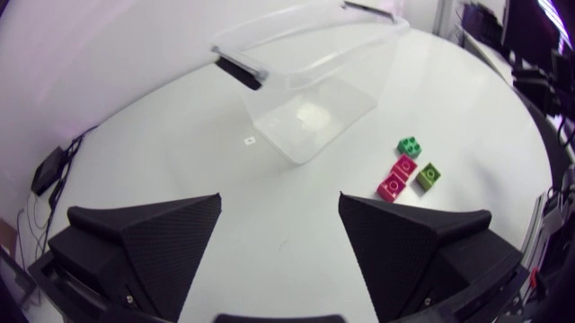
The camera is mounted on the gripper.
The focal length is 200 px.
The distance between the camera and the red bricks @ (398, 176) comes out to 10.0 in.
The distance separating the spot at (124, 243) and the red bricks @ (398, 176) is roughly 11.9 in.
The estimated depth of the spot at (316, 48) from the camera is 15.2 in.
